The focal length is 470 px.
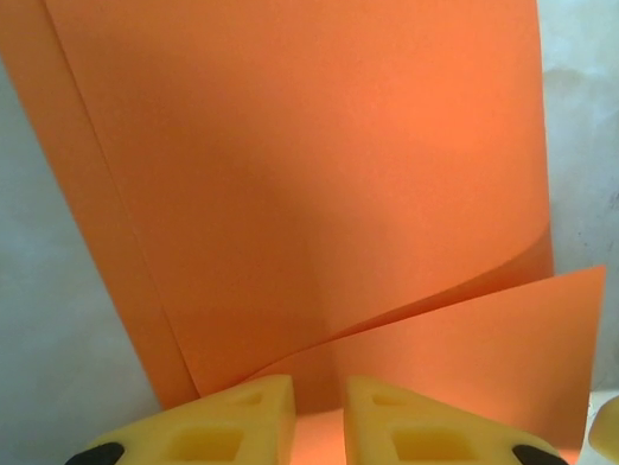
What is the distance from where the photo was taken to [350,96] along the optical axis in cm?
8.4

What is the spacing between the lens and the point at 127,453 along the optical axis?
6.2cm

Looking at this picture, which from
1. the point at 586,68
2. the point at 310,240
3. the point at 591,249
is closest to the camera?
the point at 310,240

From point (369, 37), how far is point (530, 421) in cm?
11.9

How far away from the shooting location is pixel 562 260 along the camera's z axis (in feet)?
0.418

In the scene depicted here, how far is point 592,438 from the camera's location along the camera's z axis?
13.2 cm

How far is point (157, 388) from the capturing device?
3.21 inches

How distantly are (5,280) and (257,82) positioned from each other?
4.8cm

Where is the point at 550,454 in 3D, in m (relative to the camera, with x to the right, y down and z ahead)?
(0.032, 0.030, 0.062)

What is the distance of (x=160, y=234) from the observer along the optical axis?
75 millimetres

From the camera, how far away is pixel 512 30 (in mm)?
97

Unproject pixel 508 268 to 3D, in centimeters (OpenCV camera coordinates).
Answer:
(5.0, 0.9, 11.6)

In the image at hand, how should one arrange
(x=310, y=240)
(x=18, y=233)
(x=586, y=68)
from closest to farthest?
(x=18, y=233)
(x=310, y=240)
(x=586, y=68)

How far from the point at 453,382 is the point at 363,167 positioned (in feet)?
0.206

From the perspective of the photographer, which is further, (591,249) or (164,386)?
(591,249)

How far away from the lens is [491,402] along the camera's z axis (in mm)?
126

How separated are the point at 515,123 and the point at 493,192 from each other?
0.016 meters

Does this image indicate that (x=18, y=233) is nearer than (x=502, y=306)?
Yes

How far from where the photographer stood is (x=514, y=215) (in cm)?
11.2

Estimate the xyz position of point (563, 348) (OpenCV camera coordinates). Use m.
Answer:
(0.075, 0.034, 0.136)

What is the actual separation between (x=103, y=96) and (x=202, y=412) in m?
0.050

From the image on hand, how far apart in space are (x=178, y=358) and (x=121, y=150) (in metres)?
0.037

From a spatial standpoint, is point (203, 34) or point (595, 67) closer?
point (203, 34)
